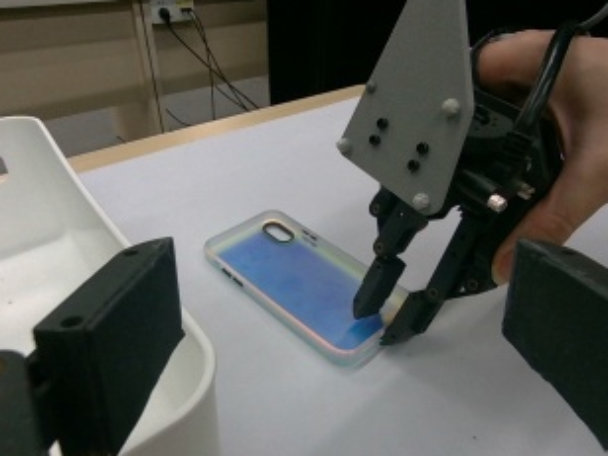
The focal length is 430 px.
Question: Depth check: which is nearer the camera, the single iridescent case at pixel x=295, y=277 or the table at pixel x=287, y=160?
Answer: Going with the single iridescent case.

Question: Work out how far the spot at pixel x=139, y=127 is from the camera's viewpoint.
Answer: Looks like 183.9 cm.

Question: Estimate how far the spot at pixel x=42, y=287 lies from the single iridescent case at pixel x=295, y=277 in the physical scene.
Answer: About 17.0 cm.

Question: Is the spot at pixel x=330, y=431 at less than 40 cm from the camera? Reply YES or NO.
Answer: YES

Question: Is the spot at pixel x=42, y=287 less than 50 cm from the camera? Reply YES or NO.
Answer: YES

Question: Can you tell me whether the spot at pixel x=111, y=117 or the spot at pixel x=295, y=308 is closer to the camera?
Answer: The spot at pixel x=295, y=308, I think.

